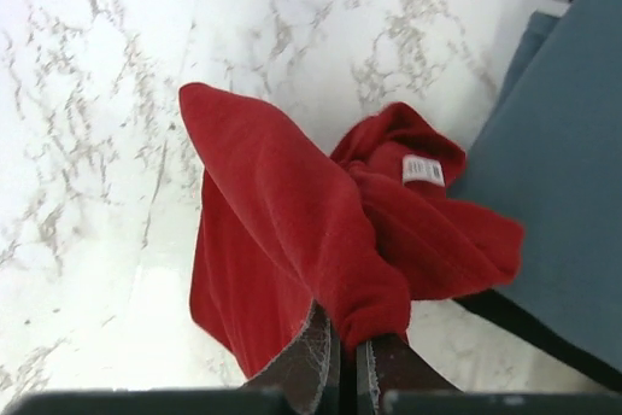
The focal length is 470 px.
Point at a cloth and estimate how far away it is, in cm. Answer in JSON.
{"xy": [299, 227], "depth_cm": 13.7}
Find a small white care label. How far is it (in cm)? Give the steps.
Location: (416, 169)
Opposite edges: (403, 168), (441, 172)
Size in pixels = √((441 - 403)² + (172 - 168)²) = 38 px
True size ≈ 2.6 cm
Distance from the camera = focal length · true size / size in pixels = 470 · 2.6 / 38 = 32.2 cm
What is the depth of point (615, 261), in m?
0.30
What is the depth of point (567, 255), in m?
0.30
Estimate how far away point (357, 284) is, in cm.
11.5
